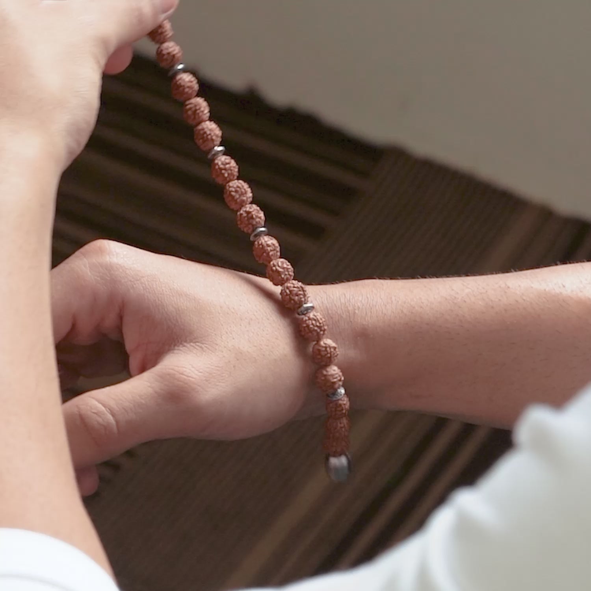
The length of the rudraksha bead bracelet is about 8 inches.
The rudraksha bead bracelet appears at a camera distance of 20 inches.
